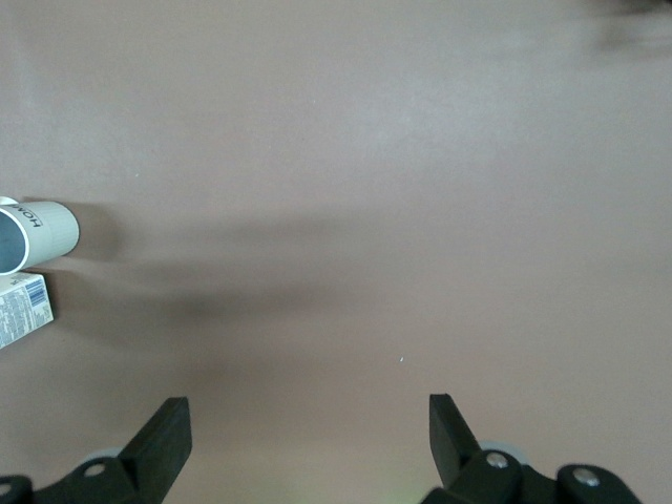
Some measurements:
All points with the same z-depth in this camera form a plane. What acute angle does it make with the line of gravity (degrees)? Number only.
77
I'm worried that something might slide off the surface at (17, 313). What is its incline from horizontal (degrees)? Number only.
85
